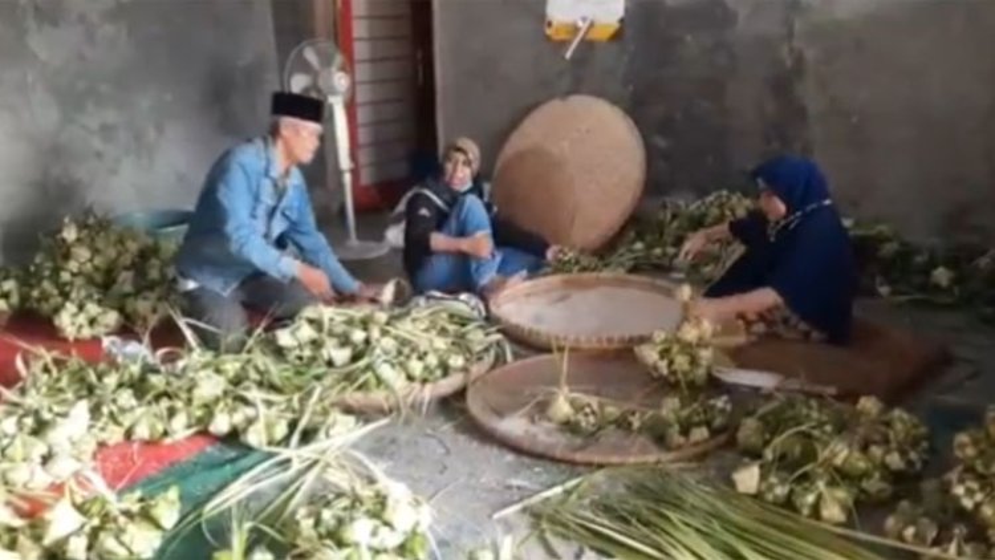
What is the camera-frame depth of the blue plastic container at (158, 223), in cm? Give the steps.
Opposite edges: (113, 220), (189, 222)
Physical size parallel to the image plane ≈ 31.1 cm
Apparent size = √((189 − 113)² + (222 − 220)²) = 76 px
Focal length ≈ 1170 px
Depth = focal length × physical size / apparent size = 1170 × 31.1 / 76 = 478.8 cm
